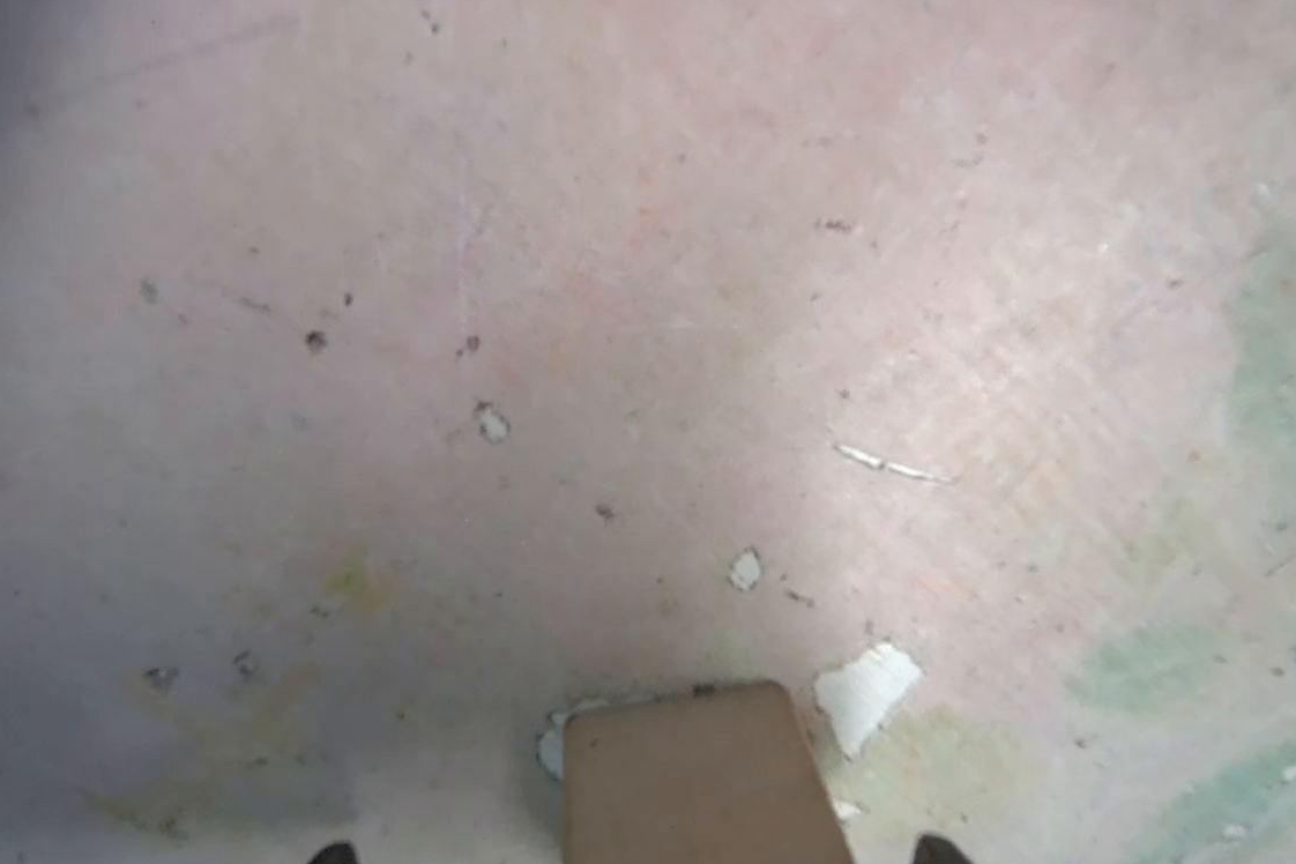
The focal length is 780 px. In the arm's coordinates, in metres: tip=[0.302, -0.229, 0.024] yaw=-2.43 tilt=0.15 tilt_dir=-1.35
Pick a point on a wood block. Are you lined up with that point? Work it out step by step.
Wood block: pixel (708, 859)
Where the gripper would land: (634, 850)
Error right in the image ≈ 0.006 m
Error up in the image ≈ 0.013 m
Image right, in the arm's axes = (cos(yaw), sin(yaw)) = (cos(-2.43), sin(-2.43)) = (-0.757, -0.653)
Image up, in the arm's axes = (-sin(yaw), cos(yaw)) = (0.653, -0.757)
Move = error right × image right + error up × image up = 0.006 × (-0.757, -0.653) + 0.013 × (0.653, -0.757) = (0.004, -0.014) m
Goal = tip + move = (0.302, -0.229) + (0.004, -0.014) = (0.306, -0.243) m
Distance to move = √(0.004² + (-0.014)²) = 0.015 m
Lined up (within 0.02 m)? 0.015 < 0.02, so yes
